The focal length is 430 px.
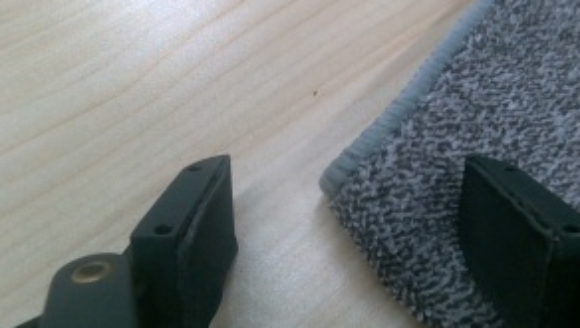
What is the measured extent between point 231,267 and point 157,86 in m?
0.061

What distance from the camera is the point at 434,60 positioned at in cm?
11.4

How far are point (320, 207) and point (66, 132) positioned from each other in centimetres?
7.5

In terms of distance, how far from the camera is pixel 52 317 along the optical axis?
0.058 metres

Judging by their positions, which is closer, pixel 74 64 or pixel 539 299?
pixel 539 299

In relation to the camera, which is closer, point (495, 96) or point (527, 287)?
point (527, 287)

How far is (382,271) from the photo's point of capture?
10.1 centimetres

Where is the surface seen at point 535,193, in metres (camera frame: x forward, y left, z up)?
(0.075, -0.044, -0.005)

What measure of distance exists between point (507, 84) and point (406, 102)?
29mm

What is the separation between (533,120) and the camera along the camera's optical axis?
0.103 m

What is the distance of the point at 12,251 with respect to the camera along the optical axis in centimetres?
10.7

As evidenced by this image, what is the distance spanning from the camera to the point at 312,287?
10.3cm

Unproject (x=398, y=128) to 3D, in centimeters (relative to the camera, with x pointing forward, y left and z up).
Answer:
(9.9, -2.5, 0.8)

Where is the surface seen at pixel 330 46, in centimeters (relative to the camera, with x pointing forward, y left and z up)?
(13.9, -1.3, 3.8)

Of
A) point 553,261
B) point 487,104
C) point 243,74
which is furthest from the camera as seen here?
point 243,74

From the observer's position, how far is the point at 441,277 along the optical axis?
0.087 metres

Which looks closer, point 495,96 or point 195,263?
point 195,263

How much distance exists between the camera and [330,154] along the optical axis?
0.121 m

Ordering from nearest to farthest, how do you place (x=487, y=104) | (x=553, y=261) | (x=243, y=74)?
(x=553, y=261) < (x=487, y=104) < (x=243, y=74)

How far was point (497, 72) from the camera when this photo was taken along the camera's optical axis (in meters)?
0.111

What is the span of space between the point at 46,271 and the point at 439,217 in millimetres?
93

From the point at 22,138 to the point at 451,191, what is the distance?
11.5 centimetres

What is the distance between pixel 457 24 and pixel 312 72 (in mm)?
45
